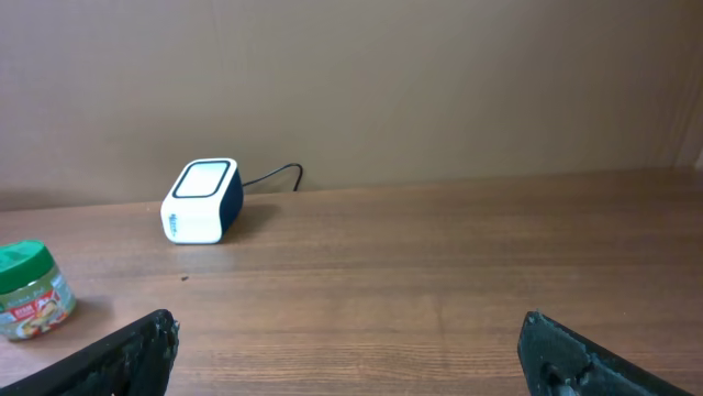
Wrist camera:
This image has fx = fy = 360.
**does the camera sit more than 0.14 metres from the jar at pixel (32, 290)**
yes

**I'd like the distance from the camera to point (187, 283).**
roughly 0.431 metres

**If I'm looking through this camera, how far away is point (514, 188)?**
roughly 0.585 metres

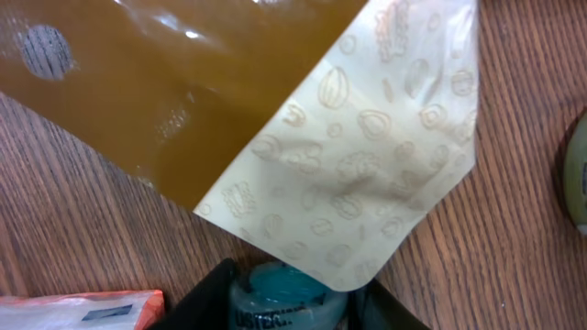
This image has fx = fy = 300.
**does the camera sit more than 0.038 metres from the pouch at pixel (368, 165)**
yes

**I'd like the distance from the camera to point (201, 300).**
roughly 0.066 metres

**If I'm looking through this camera, how far away is point (526, 132)?**
roughly 0.098 metres

